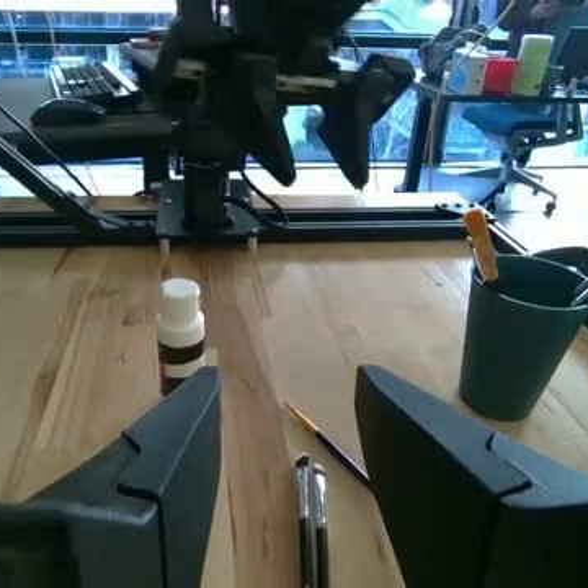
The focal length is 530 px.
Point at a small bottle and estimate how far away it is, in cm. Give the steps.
Location: (180, 319)
Edges: (157, 336), (203, 336)
Size in pixels = 203 − 157 = 46 px
Physical size ≈ 3.2 cm
Distance = focal length × physical size / size in pixels = 530 × 3.2 / 46 = 36.9 cm
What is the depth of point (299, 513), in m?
0.321
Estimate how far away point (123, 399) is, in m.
0.409
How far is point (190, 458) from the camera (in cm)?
7.0
